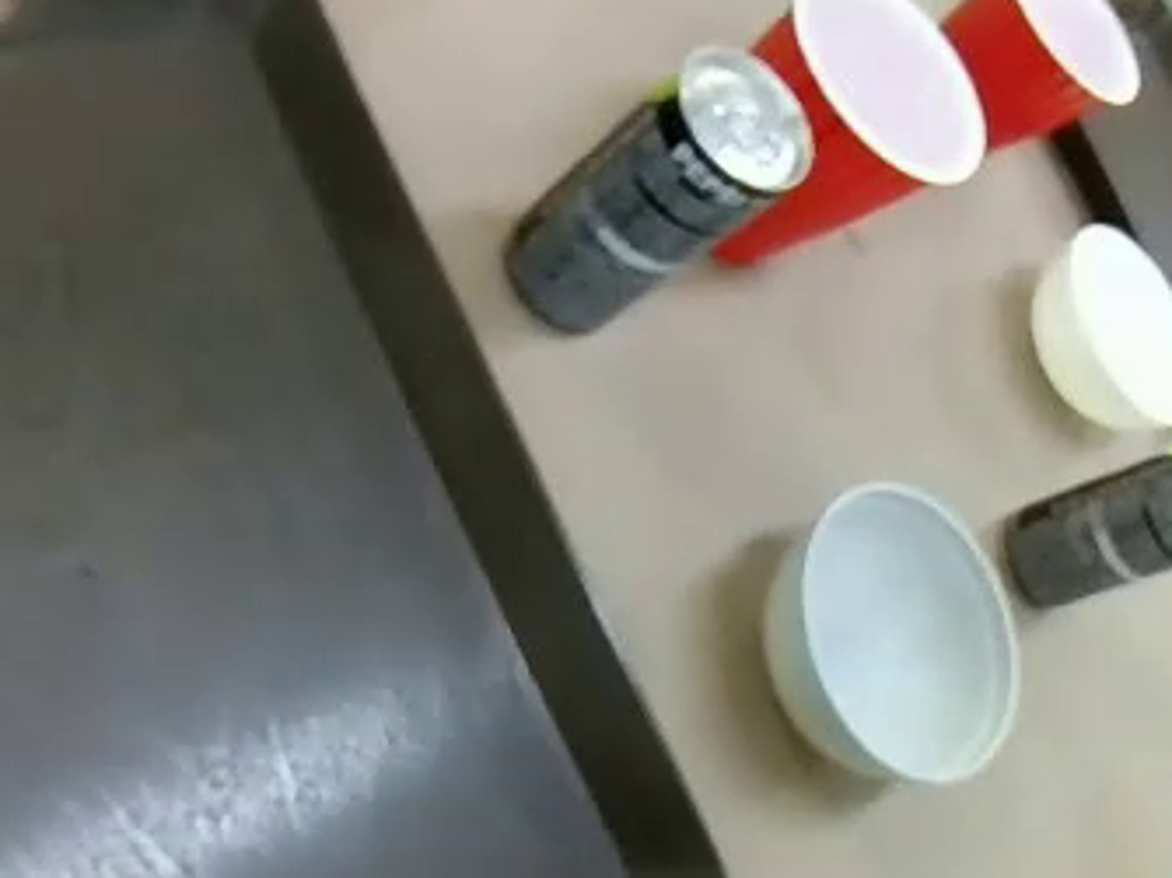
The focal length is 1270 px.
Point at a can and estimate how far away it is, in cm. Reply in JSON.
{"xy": [718, 148], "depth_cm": 36.2}
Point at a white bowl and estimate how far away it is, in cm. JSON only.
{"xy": [890, 631], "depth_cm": 50.7}
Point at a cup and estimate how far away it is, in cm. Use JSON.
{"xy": [879, 85], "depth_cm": 44.2}
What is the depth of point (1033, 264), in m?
0.684
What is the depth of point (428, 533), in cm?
39.1
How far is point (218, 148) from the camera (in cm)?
37.7
